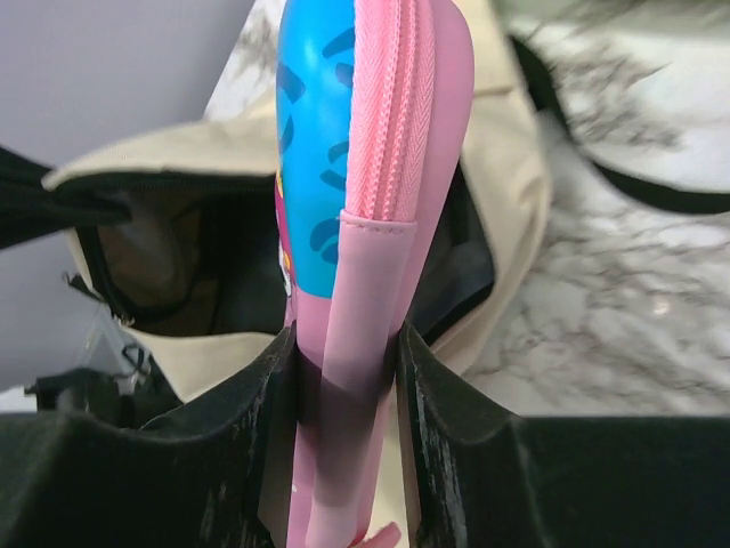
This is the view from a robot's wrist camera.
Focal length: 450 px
Input: Find the depth of pixel [492, 110].
Output: 29.7cm.
Input: Could you estimate how far pixel [634, 311] is from the camera?
Output: 26.7cm.
Input: How far from the camera would you say pixel [283, 204] is?
Output: 11.1cm.
Input: At what distance from the camera does pixel [668, 256] appear?
Output: 26.2cm.
Input: Quick one: depth of pixel [503, 129]?
Output: 28.4cm.
Input: Of the two, pixel [700, 363] and pixel [81, 95], which is closest to the camera?
Output: Pixel [700, 363].
